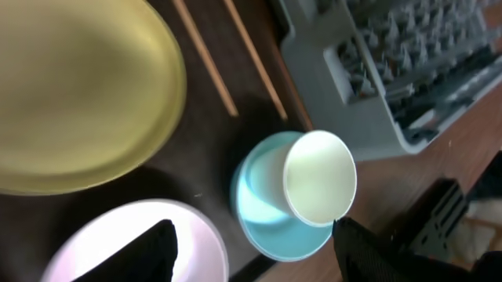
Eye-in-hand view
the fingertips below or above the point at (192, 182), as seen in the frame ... Below
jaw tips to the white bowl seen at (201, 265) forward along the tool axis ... 0.073 meters
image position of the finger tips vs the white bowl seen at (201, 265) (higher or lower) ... Higher
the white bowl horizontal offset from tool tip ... Left 0.042 meters
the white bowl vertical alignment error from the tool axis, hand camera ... Down 0.113 meters
